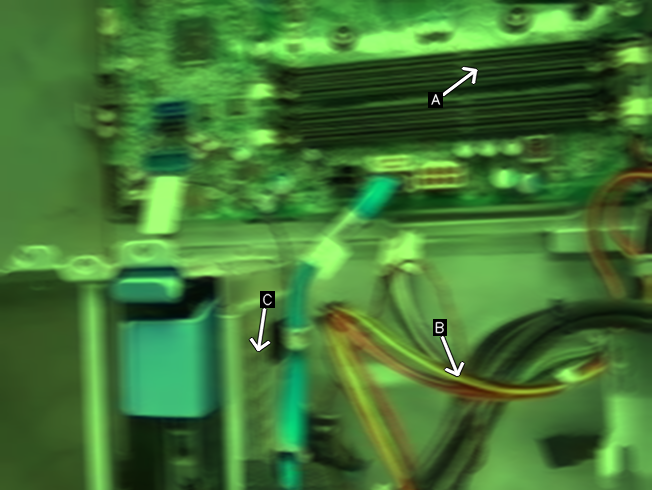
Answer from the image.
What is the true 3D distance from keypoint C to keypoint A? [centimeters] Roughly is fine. Looks like 16cm.
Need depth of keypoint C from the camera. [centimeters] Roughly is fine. Close to 22cm.
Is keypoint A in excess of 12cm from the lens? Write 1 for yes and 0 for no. 1
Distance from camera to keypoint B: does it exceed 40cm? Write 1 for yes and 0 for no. 0
